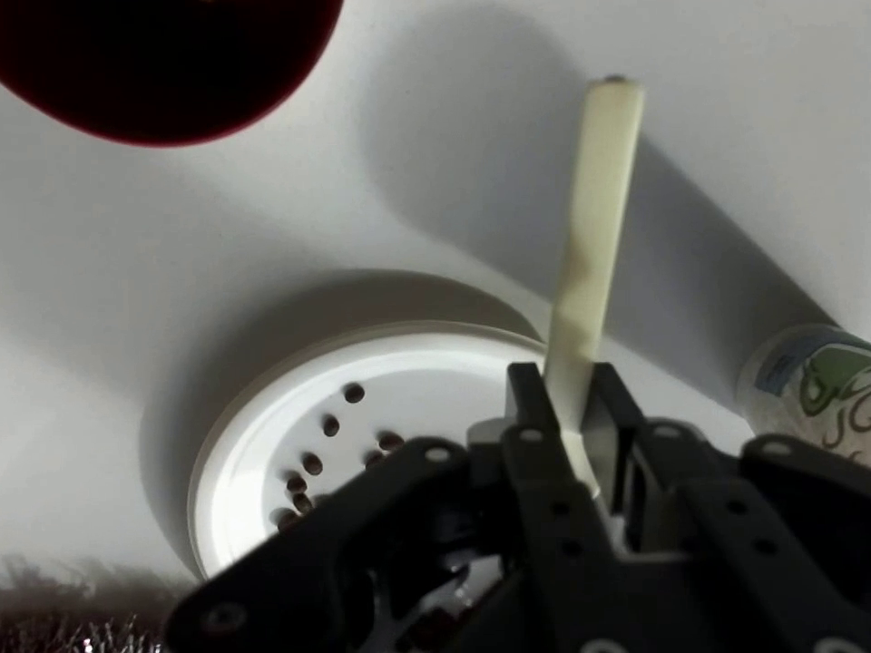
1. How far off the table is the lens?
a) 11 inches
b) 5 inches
a)
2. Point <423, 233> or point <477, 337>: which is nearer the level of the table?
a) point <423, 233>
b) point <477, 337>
a)
